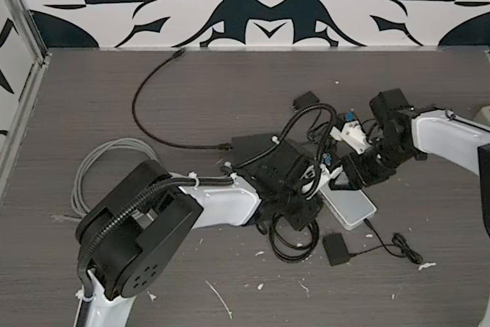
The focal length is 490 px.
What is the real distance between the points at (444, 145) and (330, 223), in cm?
33.9
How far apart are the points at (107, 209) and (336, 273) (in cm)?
49.8
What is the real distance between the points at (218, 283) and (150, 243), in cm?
40.1
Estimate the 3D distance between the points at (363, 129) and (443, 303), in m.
0.33
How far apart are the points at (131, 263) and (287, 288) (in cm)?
43.7
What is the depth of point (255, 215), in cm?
71.8
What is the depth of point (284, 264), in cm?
88.4
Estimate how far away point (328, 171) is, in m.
0.86
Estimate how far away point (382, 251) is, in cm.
89.1
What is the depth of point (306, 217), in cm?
86.5
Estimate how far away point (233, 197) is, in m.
0.65
